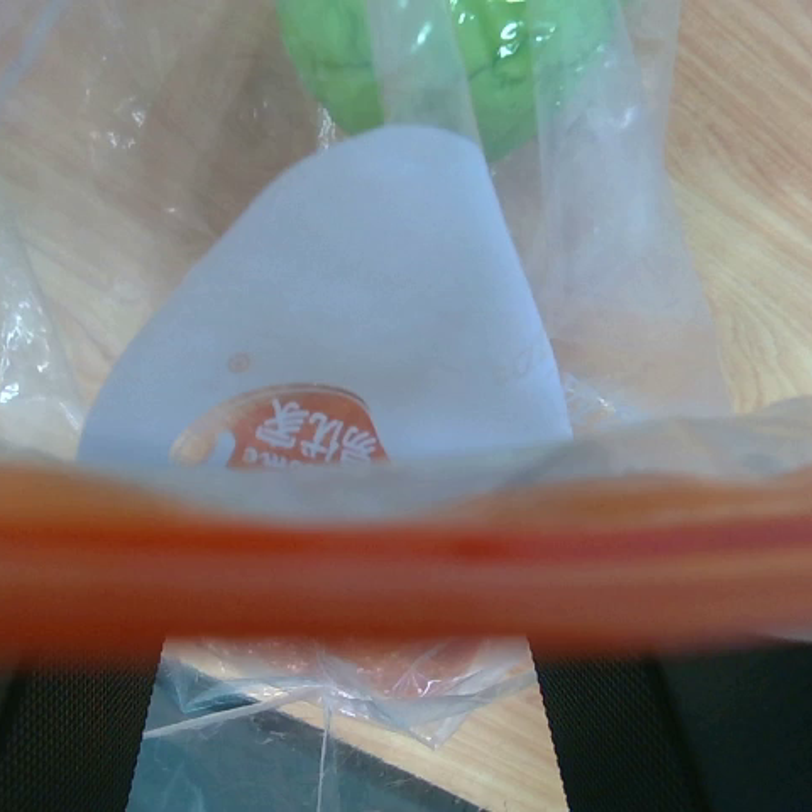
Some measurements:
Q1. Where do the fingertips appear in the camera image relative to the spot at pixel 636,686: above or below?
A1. Above.

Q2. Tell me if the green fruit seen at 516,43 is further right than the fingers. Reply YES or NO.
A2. YES.

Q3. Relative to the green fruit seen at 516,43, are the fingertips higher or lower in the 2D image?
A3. Lower.

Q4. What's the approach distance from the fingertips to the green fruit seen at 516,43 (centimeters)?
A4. 7.3cm.

